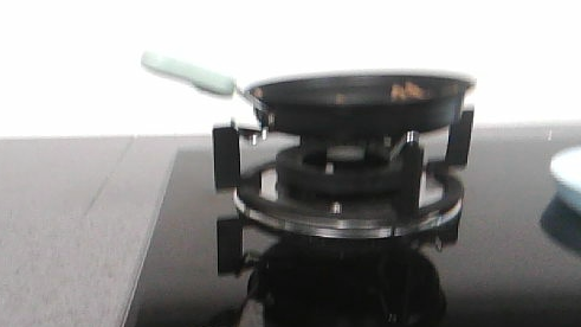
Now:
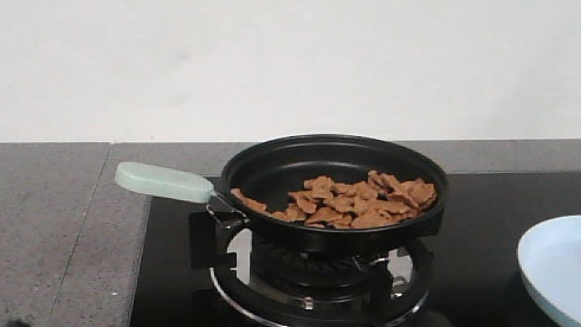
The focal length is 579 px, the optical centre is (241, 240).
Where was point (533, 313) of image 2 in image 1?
[573, 220]
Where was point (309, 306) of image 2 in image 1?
[337, 208]
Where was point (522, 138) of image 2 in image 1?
[542, 123]
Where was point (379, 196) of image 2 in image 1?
hidden
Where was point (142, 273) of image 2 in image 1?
[165, 205]
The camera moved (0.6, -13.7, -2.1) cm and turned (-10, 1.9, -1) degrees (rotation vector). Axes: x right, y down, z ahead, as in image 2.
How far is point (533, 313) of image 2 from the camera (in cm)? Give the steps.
In image 1: (573, 220)
Lens distortion: small
Corrected for the turn = (573, 220) rotated by (10, -1.9, 1) degrees = (556, 124)
Disparity in y = 124 - 313 = -189 px
Pixels from centre = 124 - 240 = -116 px
Depth = (focal length * move down - pixels from centre * move ahead) / disparity = (579 * (-13.7) - (-116) * (-2.1)) / (-189) = (-7932.3 - 243.6) / (-189) = -8175.9 / (-189) = 43.3 cm
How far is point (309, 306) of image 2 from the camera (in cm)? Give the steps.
In image 1: (337, 208)
Lens distortion: small
Corrected for the turn = (337, 208) rotated by (10, -1.9, 1) degrees = (321, 107)
Disparity in y = 107 - 306 = -199 px
Pixels from centre = 107 - 240 = -133 px
Depth = (focal length * move down - pixels from centre * move ahead) / disparity = (579 * (-13.7) - (-133) * (-2.1)) / (-199) = (-7932.3 - 279.3) / (-199) = -8211.6 / (-199) = 41.3 cm
